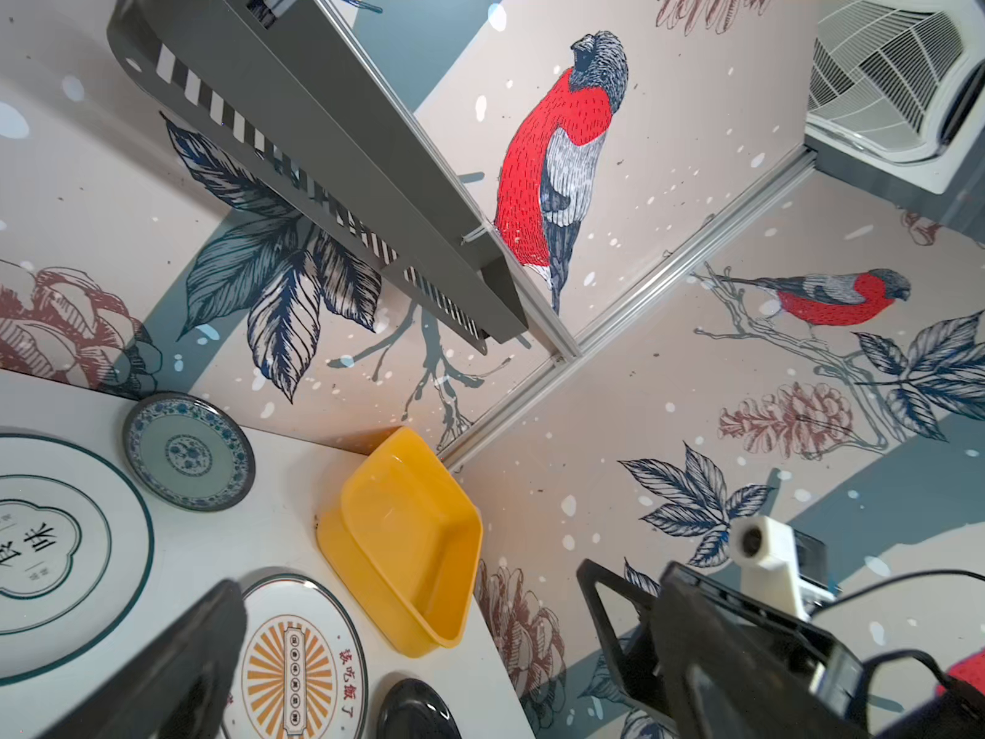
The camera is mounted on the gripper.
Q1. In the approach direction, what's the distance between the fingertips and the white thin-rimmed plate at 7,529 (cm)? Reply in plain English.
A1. Along where the gripper points, the separation between its tips and the white thin-rimmed plate at 7,529 is 17.0 centimetres.

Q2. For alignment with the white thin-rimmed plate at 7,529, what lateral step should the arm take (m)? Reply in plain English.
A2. To line the gripper up with the white thin-rimmed plate at 7,529, it needs to move 0.330 metres to the left.

